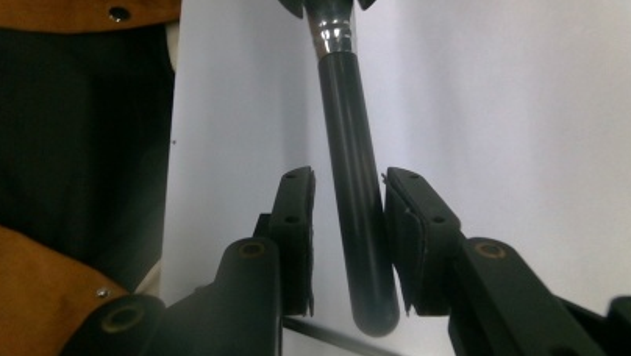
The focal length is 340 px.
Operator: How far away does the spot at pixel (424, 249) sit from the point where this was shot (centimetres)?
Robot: 7.4 cm
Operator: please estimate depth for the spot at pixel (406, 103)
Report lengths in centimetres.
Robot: 18.3 cm
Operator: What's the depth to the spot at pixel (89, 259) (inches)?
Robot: 9.2 in
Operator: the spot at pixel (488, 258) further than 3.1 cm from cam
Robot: yes
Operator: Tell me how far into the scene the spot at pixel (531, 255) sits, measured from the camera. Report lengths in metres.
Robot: 0.175 m
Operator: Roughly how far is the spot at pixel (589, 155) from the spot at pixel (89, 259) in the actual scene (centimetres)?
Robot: 31.3 cm
